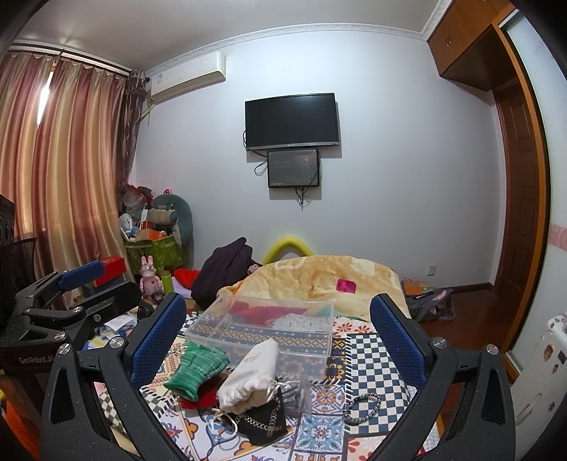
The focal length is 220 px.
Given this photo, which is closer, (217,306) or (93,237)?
(217,306)

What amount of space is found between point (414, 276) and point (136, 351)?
2022 millimetres

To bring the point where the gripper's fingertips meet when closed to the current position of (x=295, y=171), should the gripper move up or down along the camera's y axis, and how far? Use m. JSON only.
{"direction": "up", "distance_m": 0.513}

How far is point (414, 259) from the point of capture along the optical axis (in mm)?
1598

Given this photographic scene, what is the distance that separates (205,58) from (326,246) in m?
2.050

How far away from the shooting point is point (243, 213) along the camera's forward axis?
1835 mm

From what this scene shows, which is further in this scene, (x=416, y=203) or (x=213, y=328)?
(x=416, y=203)

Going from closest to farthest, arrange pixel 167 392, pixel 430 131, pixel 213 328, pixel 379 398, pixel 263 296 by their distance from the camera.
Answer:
pixel 379 398 < pixel 167 392 < pixel 213 328 < pixel 263 296 < pixel 430 131

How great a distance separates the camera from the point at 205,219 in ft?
6.296

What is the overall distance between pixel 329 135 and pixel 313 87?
18.77 inches

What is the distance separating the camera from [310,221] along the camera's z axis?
172.8 cm

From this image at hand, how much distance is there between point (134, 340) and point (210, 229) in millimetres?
1943

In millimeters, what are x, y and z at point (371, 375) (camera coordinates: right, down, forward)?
(164, 243, 297)

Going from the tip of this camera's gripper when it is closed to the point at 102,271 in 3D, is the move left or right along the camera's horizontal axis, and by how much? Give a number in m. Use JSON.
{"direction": "left", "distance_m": 0.187}

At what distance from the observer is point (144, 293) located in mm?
1110

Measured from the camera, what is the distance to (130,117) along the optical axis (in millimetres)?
1686

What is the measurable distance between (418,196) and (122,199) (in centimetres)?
272.6

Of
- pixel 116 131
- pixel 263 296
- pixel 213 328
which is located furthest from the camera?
pixel 116 131

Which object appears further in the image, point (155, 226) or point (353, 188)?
point (155, 226)

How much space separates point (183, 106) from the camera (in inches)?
68.36

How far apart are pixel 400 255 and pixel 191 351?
5.766 feet

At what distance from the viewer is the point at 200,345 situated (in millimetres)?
331

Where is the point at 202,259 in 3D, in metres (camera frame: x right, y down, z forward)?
(-0.715, 0.233, 2.012)

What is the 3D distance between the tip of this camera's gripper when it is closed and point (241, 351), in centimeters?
25.4

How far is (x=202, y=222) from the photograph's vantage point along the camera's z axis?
1.934 m

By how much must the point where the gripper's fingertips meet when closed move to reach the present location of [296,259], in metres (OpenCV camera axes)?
(0.091, 0.082, 0.931)

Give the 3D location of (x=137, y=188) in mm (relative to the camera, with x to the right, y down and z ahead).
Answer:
(-1376, -458, 1808)
